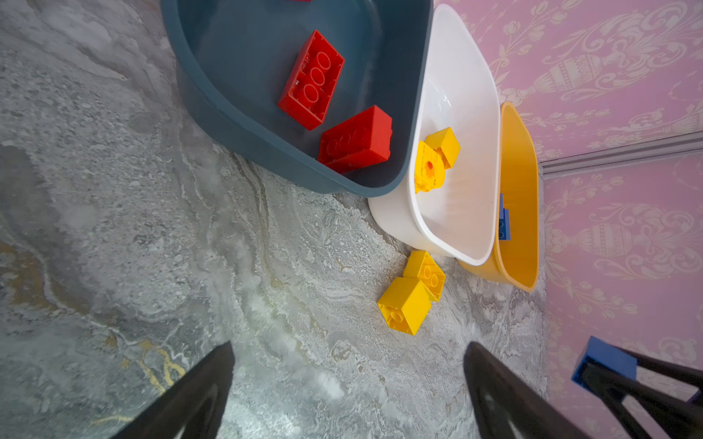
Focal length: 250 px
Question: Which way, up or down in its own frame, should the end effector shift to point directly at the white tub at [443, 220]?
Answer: It's down.

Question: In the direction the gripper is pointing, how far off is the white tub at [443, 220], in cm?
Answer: Still 22.7 cm.

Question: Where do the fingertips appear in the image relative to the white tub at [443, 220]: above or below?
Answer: In the image, the fingertips are below the white tub at [443, 220].

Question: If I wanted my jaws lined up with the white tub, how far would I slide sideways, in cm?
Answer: Around 12.9 cm right.

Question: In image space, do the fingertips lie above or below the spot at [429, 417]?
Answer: In the picture, the fingertips are above the spot at [429, 417].

